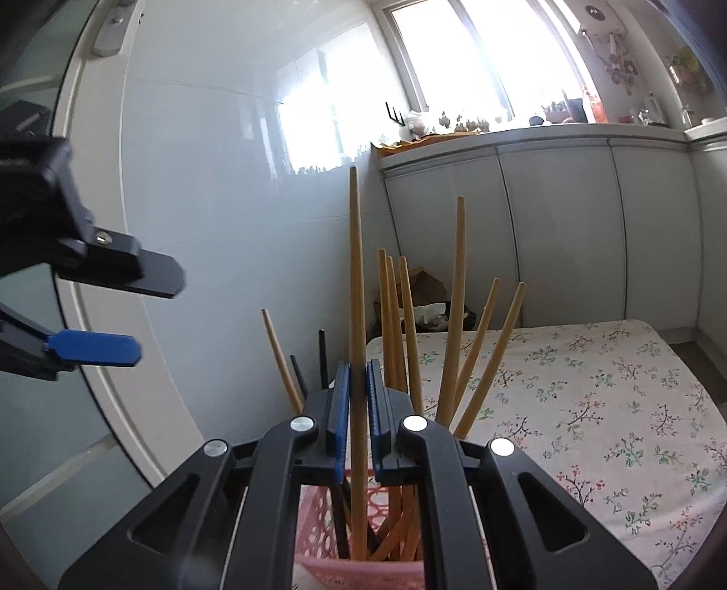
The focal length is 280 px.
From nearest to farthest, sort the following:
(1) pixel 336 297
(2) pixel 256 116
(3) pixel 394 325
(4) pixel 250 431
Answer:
1. (3) pixel 394 325
2. (4) pixel 250 431
3. (2) pixel 256 116
4. (1) pixel 336 297

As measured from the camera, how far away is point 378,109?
37.17 inches

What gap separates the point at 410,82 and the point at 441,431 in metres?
1.83

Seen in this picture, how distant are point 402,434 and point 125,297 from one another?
24.1 centimetres

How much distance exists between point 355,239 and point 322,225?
502mm

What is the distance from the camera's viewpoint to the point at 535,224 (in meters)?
0.70

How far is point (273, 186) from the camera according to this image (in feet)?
1.62

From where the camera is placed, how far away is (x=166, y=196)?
31.2cm

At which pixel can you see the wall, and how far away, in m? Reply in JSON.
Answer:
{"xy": [236, 191], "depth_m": 0.424}

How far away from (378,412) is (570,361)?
388mm

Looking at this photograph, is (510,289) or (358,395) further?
(510,289)

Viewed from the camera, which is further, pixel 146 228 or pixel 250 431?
pixel 250 431

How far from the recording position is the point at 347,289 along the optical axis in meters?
0.69

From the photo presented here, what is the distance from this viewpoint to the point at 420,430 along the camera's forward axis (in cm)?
7.4

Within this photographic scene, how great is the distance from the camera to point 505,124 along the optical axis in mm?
1087

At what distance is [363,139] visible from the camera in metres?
0.81

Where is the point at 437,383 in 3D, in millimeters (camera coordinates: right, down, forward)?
(113, 119, 383)

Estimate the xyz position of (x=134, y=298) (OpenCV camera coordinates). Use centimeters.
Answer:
(-19.6, -0.3, 18.7)
